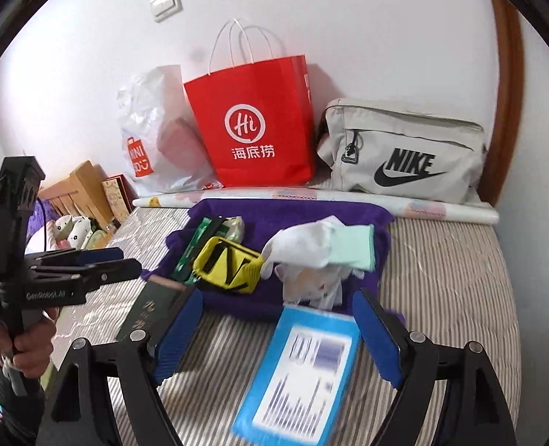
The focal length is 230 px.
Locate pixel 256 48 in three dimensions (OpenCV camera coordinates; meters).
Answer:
(-0.041, -0.386, 0.390)

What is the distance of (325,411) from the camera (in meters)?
0.145

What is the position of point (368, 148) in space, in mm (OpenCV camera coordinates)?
(166, -133, 361)

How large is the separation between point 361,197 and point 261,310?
255 mm

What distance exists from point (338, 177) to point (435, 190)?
191 mm

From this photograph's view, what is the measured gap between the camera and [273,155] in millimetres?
446

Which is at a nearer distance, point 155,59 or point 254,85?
point 254,85

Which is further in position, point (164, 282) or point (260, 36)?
point (260, 36)

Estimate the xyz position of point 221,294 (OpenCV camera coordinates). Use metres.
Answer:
(-0.071, 0.096, 0.286)

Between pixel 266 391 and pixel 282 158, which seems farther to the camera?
pixel 282 158

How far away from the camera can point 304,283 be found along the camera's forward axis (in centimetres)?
30.0

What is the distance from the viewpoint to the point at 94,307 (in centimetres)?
33.9

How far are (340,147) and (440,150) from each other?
0.634 feet

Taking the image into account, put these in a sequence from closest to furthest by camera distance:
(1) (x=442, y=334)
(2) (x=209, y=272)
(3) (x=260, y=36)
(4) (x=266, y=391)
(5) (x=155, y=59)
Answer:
(4) (x=266, y=391)
(1) (x=442, y=334)
(2) (x=209, y=272)
(3) (x=260, y=36)
(5) (x=155, y=59)

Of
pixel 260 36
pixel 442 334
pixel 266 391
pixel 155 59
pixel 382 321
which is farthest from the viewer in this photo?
pixel 155 59

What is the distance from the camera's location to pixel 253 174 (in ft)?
1.618

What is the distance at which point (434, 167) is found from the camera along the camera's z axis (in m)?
0.318

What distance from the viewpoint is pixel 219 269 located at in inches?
13.01

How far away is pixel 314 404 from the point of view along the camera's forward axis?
15.1 cm

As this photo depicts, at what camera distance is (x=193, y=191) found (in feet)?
1.632

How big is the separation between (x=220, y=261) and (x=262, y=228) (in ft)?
0.348

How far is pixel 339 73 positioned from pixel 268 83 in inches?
6.80

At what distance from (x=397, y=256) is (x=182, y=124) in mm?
512
